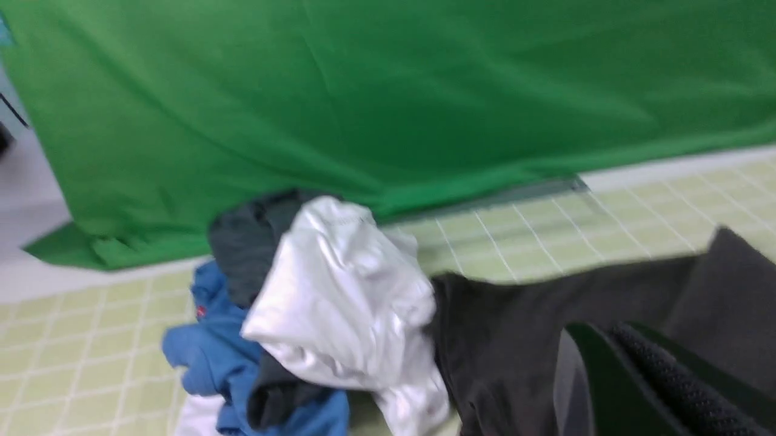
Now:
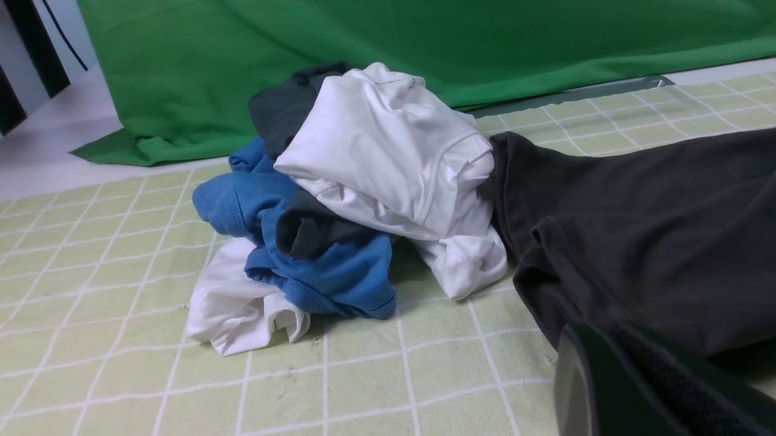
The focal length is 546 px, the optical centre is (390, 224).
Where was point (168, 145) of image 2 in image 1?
[124, 248]
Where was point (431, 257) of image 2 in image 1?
[383, 402]
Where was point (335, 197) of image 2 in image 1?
[297, 360]
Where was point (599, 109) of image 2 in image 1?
[525, 218]
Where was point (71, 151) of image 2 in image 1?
[23, 247]
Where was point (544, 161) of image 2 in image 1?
[477, 294]
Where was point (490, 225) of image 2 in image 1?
[433, 364]
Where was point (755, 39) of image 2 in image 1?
[659, 144]
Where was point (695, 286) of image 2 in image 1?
out of view
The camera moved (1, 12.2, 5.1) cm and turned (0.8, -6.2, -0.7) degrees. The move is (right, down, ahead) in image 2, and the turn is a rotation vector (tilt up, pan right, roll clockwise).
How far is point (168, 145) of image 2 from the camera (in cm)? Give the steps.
Match in image 1: (124, 248)
Lens distortion: small
Without the rotation = (124, 248) rotated by (-0.8, 6.2, 0.7) degrees = (193, 252)
Shift in y = 252 - 145 = 107 px
Pixels from centre = 252 - 224 = 28 px
Depth = (focal length * move down - pixels from centre * move ahead) / shift = (546 * 12.2 - 28 * 5.1) / 107 = (6661.2 - 142.8) / 107 = 6518.4 / 107 = 60.9 cm
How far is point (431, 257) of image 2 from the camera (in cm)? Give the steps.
Match in image 1: (383, 402)
Lens distortion: small
Without the rotation = (383, 402) rotated by (-0.8, 6.2, 0.7) degrees = (440, 412)
Shift in y = 412 - 257 = 155 px
Pixels from centre = 412 - 224 = 188 px
Depth = (focal length * move down - pixels from centre * move ahead) / shift = (546 * 12.2 - 188 * 5.1) / 155 = (6661.2 - 958.8) / 155 = 5702.4 / 155 = 36.8 cm
